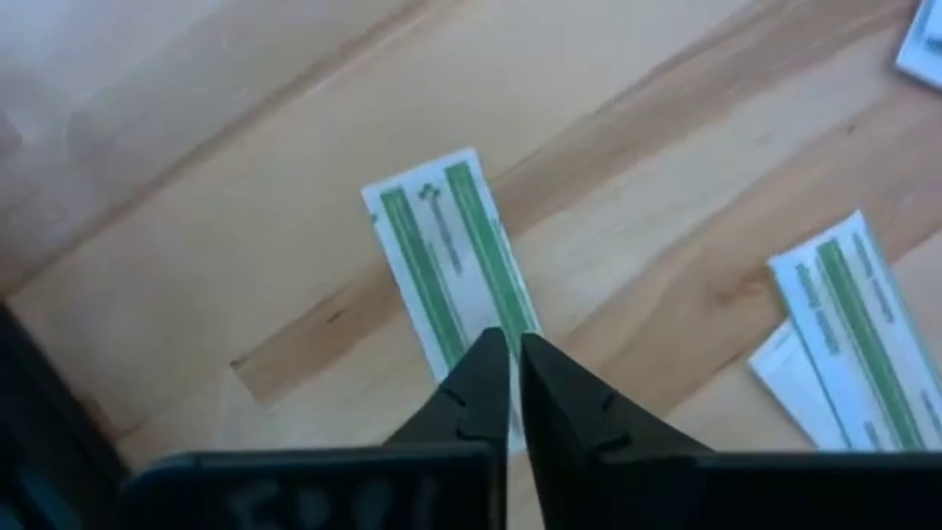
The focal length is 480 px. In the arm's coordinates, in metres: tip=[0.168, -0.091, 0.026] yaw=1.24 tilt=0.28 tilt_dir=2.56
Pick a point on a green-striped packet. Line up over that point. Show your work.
Green-striped packet: at (449, 255)
Spot straight below the gripper: (502, 325)
Error right in the picture ≈ -0.016 m
Error up in the picture ≈ 0.021 m
Picture right, in the arm's axes = (cos(yaw), sin(yaw)) = (cos(1.24), sin(1.24)) = (0.325, 0.946)
Picture up, in the arm's axes = (-sin(yaw), cos(yaw)) = (-0.946, 0.325)
Move = error right × picture right + error up × picture up = -0.016 × (0.325, 0.946) + 0.021 × (-0.946, 0.325) = (-0.025, -0.008) m
Goal = tip + move = (0.168, -0.091) + (-0.025, -0.008) = (0.143, -0.099) m
Length of the move = √((-0.025)² + (-0.008)²) = 0.026 m
Lined up before the move (within 0.02 m)? 0.026 ≥ 0.02, so no
